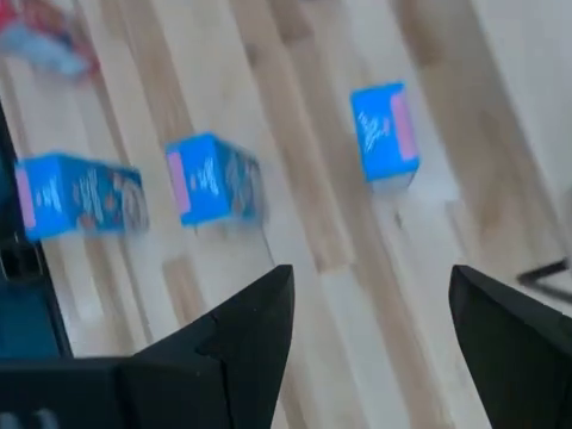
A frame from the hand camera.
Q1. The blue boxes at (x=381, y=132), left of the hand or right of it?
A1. In the photo, the blue boxes at (x=381, y=132) is found to the right of the gripper.

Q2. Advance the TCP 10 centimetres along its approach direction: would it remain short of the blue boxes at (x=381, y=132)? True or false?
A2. true

